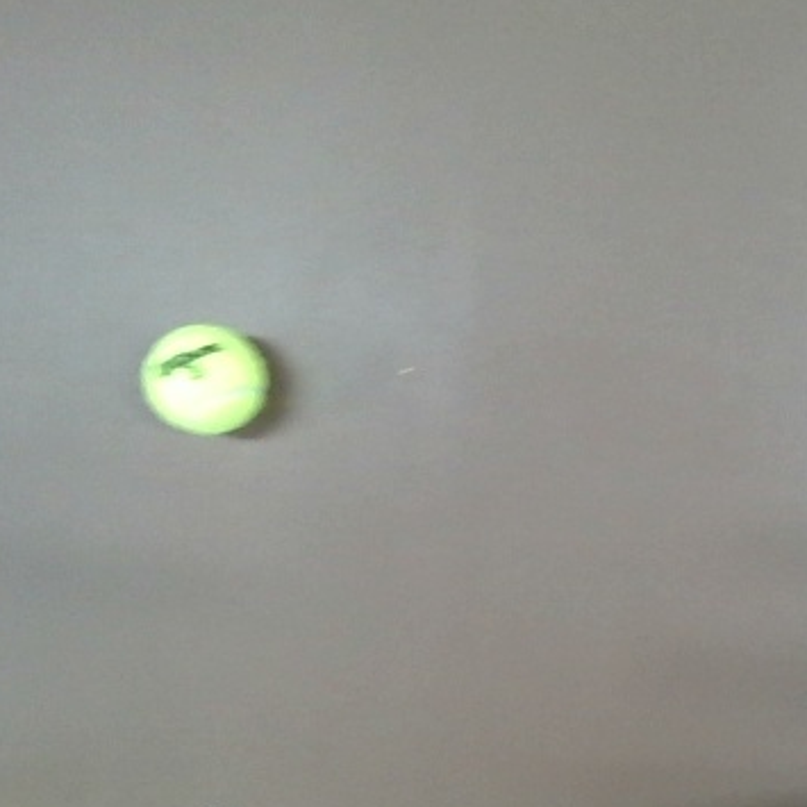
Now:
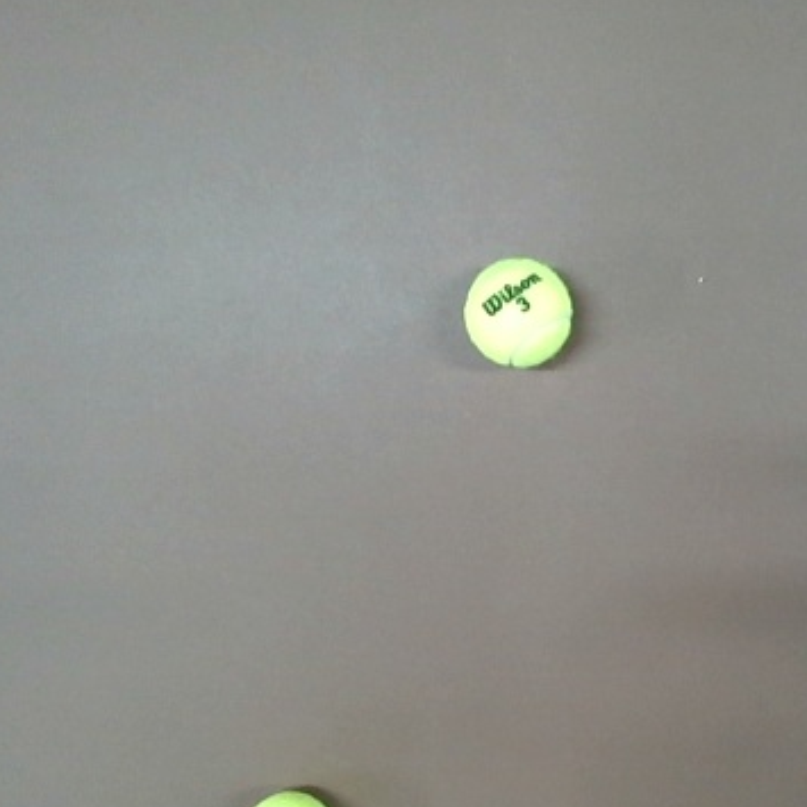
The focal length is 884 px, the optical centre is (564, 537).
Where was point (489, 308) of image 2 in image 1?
[162, 371]
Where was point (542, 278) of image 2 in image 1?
[224, 348]
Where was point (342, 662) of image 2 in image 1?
[4, 711]
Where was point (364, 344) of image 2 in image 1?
[58, 389]
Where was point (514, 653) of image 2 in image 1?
[183, 723]
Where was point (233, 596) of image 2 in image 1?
out of view
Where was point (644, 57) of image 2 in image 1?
[363, 146]
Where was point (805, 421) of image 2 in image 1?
[496, 525]
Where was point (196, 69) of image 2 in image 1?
out of view
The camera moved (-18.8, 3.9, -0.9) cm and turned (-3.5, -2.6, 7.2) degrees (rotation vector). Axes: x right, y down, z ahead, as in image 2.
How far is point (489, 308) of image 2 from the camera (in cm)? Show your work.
In image 1: (162, 371)
Lens distortion: small
Corrected for the turn = (162, 371) rotated by (3.5, 2.6, -7.2) degrees = (184, 368)
Shift in x = 184 - 489 = -305 px
Pixels from centre = 184 - 564 = -380 px
Depth = (focal length * move right - pixels from centre * move ahead) / shift = (884 * (-18.8) - (-380) * (-0.9)) / (-305) = (-16619.2 - 342) / (-305) = -16961.2 / (-305) = 55.6 cm
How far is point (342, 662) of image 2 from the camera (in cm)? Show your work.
In image 1: (4, 711)
Lens distortion: small
Corrected for the turn = (4, 711) rotated by (3.5, 2.6, -7.2) degrees = (87, 715)
Shift in x = 87 - 342 = -255 px
Pixels from centre = 87 - 564 = -477 px
Depth = (focal length * move right - pixels from centre * move ahead) / shift = (884 * (-18.8) - (-477) * (-0.9)) / (-255) = (-16619.2 - 429.3) / (-255) = -17048.5 / (-255) = 66.9 cm
